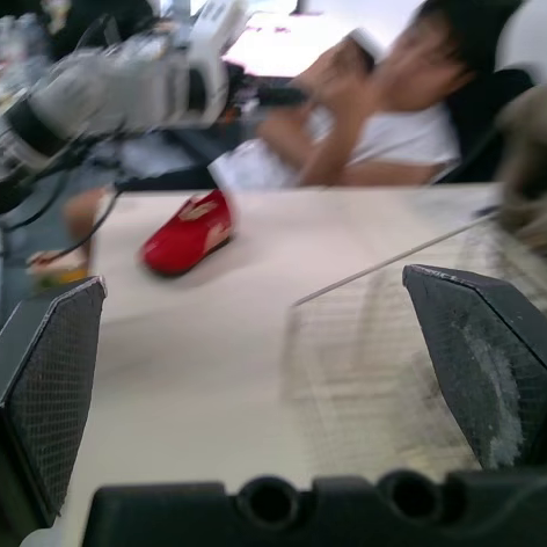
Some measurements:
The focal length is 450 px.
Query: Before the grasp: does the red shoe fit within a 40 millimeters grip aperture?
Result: No
